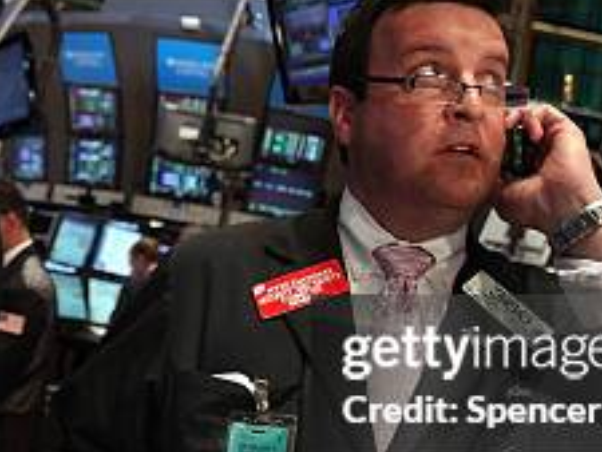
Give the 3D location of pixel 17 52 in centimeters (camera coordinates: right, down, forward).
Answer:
(-251, -154, 1056)

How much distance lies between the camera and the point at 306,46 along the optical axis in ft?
23.0

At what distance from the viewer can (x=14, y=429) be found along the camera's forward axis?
5.63 m

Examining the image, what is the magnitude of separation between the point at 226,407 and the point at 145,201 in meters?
9.33

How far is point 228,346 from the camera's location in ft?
5.92

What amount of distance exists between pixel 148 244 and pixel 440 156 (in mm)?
6882

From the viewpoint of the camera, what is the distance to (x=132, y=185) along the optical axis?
36.9 ft

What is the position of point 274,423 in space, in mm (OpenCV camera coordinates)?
(-39, 278, 1724)

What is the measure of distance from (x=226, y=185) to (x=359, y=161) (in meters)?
7.85

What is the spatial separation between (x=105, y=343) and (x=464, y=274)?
58cm

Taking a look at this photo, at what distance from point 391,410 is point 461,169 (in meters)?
0.39

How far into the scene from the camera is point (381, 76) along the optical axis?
1.98 meters

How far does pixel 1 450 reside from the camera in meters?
5.51

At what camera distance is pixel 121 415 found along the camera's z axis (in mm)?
1843

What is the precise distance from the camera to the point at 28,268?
5.61 meters

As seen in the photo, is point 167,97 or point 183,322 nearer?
point 183,322

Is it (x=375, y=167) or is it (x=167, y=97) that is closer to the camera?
(x=375, y=167)

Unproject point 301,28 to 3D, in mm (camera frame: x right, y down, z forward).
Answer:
(-3, -1143, 7044)

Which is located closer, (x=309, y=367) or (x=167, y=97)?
(x=309, y=367)

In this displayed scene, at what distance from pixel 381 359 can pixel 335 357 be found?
0.26 ft

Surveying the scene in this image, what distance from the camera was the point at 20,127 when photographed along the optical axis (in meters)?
10.6
